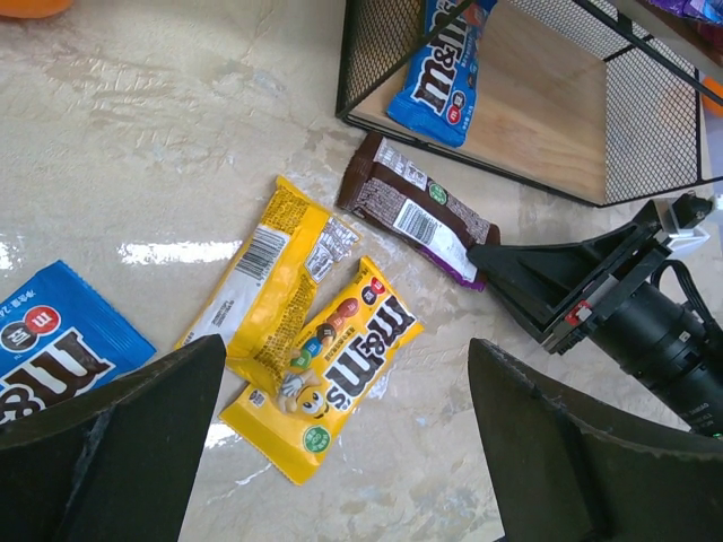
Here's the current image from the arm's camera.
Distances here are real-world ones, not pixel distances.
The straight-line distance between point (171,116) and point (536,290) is 10.4 inches.
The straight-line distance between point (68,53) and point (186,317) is 5.9 inches.
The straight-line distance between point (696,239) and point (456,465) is 9.7 inches.
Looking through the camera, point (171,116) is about 9.7 inches away.
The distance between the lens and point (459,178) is 13.9 inches.
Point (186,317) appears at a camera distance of 9.6 inches.
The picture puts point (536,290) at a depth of 12.6 inches.
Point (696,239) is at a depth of 12.8 inches.
